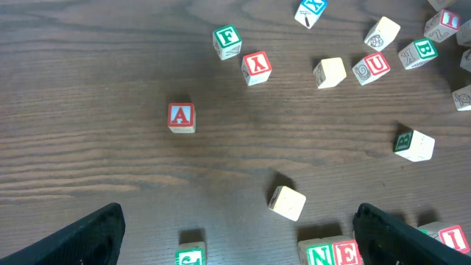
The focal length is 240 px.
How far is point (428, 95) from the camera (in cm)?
35.7
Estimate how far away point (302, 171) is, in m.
0.31
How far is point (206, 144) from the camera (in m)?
0.31
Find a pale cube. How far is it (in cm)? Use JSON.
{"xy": [414, 146], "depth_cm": 30.3}
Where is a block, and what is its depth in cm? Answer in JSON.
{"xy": [288, 199], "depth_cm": 27.3}
